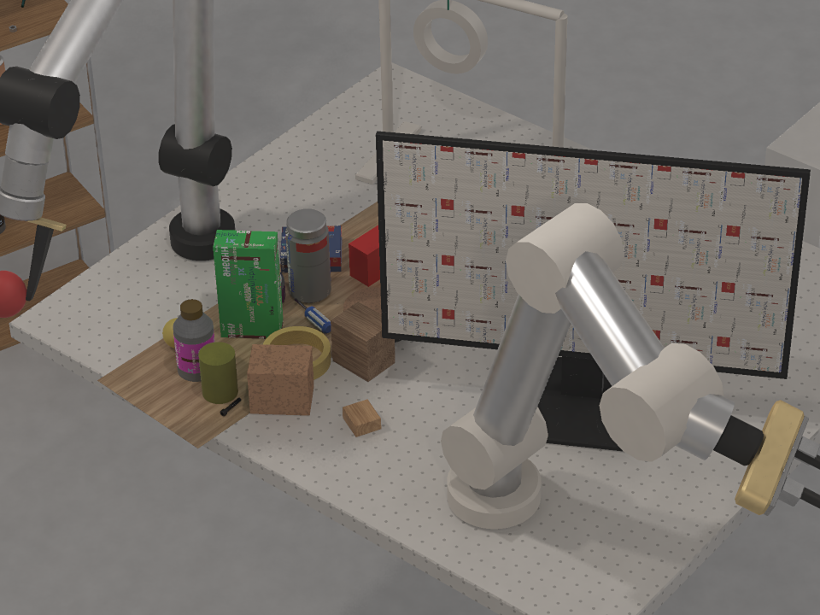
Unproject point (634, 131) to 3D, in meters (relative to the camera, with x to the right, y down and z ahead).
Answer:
(0.489, -0.385, 5.107)

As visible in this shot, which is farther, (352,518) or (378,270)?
(378,270)

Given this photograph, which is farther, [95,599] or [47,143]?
[95,599]

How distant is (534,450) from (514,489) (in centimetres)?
6.2

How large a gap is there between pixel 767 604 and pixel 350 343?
1168mm

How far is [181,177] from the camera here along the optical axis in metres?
3.36

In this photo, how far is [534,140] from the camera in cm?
364.5

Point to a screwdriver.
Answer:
[316,318]

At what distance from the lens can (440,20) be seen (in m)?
5.46

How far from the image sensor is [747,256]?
2.95 metres

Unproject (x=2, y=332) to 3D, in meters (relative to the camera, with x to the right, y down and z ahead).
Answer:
(-0.799, 0.049, 4.596)

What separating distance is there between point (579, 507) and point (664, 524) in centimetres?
11.1

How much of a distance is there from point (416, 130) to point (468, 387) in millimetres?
601

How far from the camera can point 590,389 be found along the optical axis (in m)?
3.15

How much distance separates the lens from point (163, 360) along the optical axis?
3.25 m

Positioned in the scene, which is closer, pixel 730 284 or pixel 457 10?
pixel 730 284

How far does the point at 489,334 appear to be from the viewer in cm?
310.9

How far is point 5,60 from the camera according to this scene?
17.610ft
